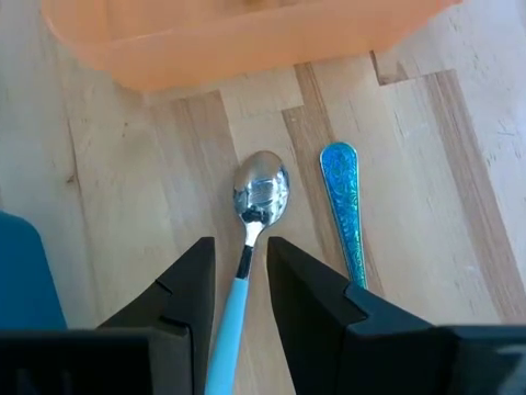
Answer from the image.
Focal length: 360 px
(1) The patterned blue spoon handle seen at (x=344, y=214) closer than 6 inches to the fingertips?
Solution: yep
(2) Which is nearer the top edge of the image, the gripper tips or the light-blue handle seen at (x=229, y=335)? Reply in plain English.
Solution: The gripper tips are closer to the top edge than the light-blue handle seen at (x=229, y=335).
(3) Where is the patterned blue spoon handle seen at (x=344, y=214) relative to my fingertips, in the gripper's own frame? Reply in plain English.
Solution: In the end effector's own frame, reaching the patterned blue spoon handle seen at (x=344, y=214) takes a move of 58 millimetres to the right, 21 millimetres down and 79 millimetres forward.
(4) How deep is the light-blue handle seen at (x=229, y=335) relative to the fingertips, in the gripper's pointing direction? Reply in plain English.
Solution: Ignoring sideways offset, the light-blue handle seen at (x=229, y=335) is ahead of the fingertips along the gripper's pointing direction by 51 millimetres.
